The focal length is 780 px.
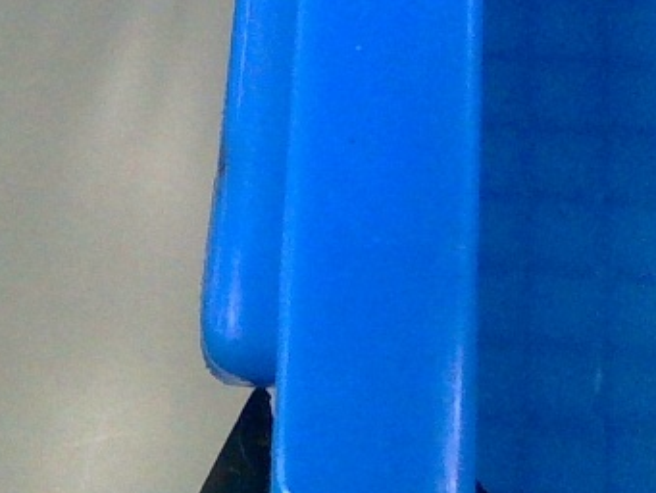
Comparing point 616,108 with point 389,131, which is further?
point 616,108

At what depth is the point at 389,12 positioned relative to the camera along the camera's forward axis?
67 mm

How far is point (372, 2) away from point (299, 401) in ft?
0.112

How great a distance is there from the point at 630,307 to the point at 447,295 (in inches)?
6.65

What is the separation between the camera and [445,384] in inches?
2.51

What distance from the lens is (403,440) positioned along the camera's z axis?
6.3 centimetres

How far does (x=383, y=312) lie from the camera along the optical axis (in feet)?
0.210

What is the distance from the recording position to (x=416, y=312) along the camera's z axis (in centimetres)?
6.4

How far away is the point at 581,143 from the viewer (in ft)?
0.742

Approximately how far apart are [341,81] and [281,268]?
1.6cm

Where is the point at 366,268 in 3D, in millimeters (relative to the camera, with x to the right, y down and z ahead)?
(3, 2, 64)

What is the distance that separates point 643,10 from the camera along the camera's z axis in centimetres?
23.2

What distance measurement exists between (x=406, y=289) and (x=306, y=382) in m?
0.011

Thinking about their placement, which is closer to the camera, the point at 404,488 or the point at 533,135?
the point at 404,488

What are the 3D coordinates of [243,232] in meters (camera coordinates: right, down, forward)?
(-0.008, -0.001, 0.073)

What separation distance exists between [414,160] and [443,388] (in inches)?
0.73

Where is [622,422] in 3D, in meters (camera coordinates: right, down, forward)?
(0.076, 0.046, 0.212)

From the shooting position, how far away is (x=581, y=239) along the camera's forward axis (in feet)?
0.726

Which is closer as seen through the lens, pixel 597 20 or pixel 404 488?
pixel 404 488

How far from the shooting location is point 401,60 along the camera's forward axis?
66 millimetres
